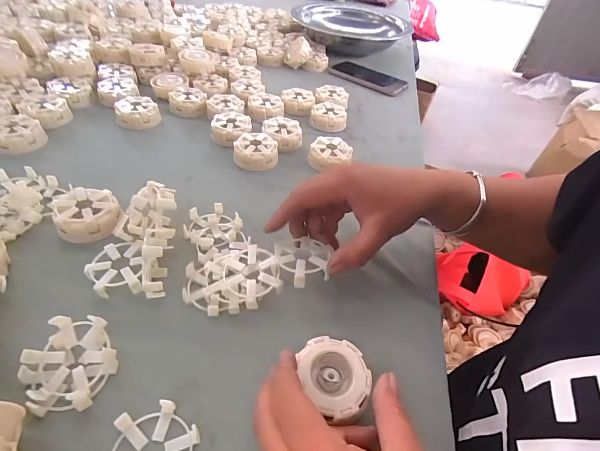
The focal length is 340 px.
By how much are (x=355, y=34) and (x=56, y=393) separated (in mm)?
882

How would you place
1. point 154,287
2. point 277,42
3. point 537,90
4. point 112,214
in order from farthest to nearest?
point 537,90 → point 277,42 → point 112,214 → point 154,287

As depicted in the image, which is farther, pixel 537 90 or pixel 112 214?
pixel 537 90

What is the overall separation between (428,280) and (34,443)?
1.161ft

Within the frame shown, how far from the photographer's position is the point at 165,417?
239 millimetres

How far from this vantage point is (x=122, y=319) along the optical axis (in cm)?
29.0

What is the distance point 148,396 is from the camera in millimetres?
251

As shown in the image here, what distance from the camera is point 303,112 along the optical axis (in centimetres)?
58.9

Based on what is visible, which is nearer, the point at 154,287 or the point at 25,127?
the point at 154,287

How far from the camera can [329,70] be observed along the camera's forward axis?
732 mm

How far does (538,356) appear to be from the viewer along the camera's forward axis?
206 mm

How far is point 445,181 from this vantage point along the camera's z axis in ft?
1.055

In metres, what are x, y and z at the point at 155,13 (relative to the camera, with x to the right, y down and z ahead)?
(-0.348, -0.510, 0.813)

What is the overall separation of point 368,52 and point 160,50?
480 millimetres

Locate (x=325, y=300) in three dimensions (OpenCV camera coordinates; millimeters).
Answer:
(25, 73, 329)

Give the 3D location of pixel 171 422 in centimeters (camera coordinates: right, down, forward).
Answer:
(-9.1, 13.9, 23.8)

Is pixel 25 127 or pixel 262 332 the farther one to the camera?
pixel 25 127

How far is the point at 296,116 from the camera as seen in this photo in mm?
590

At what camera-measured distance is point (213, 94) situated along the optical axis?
566 millimetres

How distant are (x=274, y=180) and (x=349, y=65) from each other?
467 mm

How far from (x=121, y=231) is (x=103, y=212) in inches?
1.67

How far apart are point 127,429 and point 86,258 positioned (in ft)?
0.561

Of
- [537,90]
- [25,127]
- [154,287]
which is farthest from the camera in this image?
[537,90]
